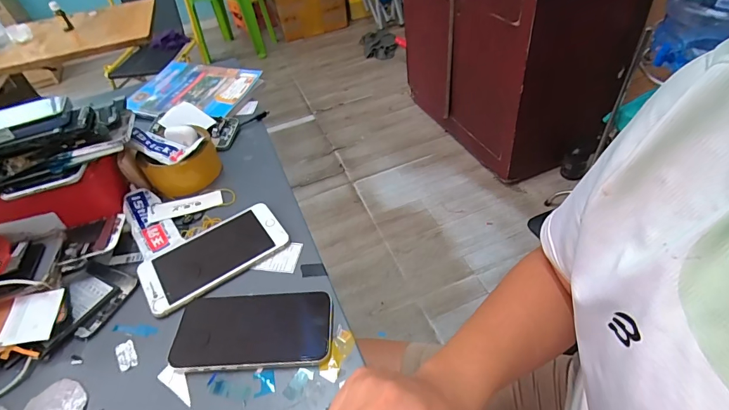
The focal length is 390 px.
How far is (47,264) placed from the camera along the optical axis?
40.8cm

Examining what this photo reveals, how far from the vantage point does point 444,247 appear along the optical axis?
1293mm

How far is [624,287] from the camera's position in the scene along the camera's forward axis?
0.825 ft

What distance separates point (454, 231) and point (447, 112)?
0.57 metres

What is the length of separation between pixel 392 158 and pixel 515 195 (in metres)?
0.52

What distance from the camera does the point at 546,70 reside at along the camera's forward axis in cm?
116.6

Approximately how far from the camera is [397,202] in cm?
147.6

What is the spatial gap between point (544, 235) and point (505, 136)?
997mm

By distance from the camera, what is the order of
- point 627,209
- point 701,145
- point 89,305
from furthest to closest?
point 89,305 > point 627,209 > point 701,145

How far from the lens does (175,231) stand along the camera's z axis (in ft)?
1.53

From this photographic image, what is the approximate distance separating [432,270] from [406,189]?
0.37 meters

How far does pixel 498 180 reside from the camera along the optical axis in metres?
1.48

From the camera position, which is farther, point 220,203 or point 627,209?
point 220,203

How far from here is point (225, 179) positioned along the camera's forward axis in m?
0.54

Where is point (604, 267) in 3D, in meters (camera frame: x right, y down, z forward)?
(0.170, 0.044, 0.278)

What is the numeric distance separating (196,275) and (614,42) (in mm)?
1324

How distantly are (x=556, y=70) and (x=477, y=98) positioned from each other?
0.32 metres

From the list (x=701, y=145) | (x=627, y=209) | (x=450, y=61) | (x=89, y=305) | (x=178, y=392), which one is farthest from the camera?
(x=450, y=61)

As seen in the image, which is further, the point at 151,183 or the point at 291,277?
the point at 151,183

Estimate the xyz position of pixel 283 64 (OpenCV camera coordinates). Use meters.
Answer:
(-0.502, -0.873, 2.436)

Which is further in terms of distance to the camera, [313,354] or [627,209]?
[313,354]

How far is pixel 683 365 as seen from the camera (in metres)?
0.22

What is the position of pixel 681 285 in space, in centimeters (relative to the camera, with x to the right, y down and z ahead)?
(17.6, 4.4, 21.8)
